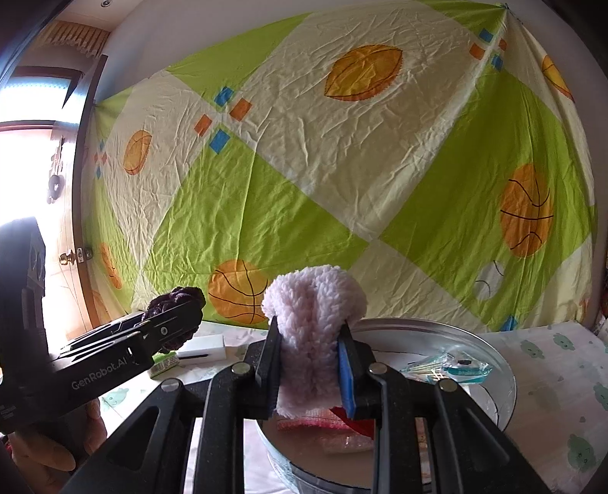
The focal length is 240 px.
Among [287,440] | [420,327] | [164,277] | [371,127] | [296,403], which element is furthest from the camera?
[164,277]

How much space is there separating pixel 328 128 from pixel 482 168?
26.6 centimetres

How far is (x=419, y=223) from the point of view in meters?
0.341

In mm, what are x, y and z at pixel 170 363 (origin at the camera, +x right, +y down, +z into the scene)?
(-228, 192, 316)

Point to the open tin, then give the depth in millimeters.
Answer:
(316, 455), 149 millimeters

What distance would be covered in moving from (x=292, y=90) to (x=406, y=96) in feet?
0.633

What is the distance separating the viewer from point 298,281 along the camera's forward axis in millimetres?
122

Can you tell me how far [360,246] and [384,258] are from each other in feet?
0.151

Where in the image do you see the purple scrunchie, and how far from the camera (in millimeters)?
(178, 300), 157 millimeters

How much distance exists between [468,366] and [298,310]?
19.8 centimetres

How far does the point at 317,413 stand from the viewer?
7.07 inches

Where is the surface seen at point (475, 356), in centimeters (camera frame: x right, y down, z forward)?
(21.8, 13.5, 21.6)

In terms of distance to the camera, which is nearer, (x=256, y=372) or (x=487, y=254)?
(x=256, y=372)

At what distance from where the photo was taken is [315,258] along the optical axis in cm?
38.6

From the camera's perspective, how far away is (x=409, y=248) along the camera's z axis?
0.357 meters

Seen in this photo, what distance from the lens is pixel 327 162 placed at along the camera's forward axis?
1.145ft

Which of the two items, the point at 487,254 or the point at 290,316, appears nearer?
the point at 290,316

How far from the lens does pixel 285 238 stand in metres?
0.386

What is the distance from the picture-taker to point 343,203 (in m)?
0.356
